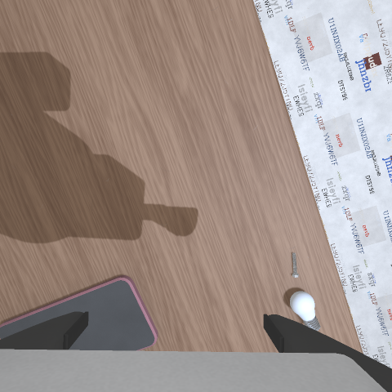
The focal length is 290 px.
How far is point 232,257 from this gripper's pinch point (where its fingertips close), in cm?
13.6

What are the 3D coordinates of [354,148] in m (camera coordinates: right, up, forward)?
(0.603, 0.178, 1.098)

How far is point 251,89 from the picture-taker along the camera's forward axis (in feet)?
0.771

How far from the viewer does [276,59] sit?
1.073 m

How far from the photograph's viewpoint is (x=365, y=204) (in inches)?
44.32

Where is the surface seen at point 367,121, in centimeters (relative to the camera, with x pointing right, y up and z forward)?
(63.8, 27.8, 107.9)

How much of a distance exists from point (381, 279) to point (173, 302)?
1.203m

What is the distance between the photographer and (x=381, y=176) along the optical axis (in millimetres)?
1105

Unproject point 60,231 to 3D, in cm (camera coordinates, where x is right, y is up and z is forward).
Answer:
(-12.9, -3.4, 26.9)

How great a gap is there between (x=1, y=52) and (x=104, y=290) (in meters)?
0.231

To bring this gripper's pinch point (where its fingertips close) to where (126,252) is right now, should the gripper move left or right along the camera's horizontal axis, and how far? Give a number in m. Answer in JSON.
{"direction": "left", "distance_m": 0.057}

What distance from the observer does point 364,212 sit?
1.131m

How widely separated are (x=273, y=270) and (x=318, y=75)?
3.395 feet

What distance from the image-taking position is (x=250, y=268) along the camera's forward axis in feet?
0.847

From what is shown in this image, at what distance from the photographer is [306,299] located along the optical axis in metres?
0.241

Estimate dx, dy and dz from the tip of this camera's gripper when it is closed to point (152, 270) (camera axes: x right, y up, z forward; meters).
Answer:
(-0.032, -0.014, 0.138)

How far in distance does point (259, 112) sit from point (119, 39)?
0.431 feet

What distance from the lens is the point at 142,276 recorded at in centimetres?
26.8

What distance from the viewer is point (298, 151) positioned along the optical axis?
0.239 metres

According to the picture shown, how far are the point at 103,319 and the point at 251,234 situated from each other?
0.530 ft

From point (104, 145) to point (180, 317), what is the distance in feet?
0.573
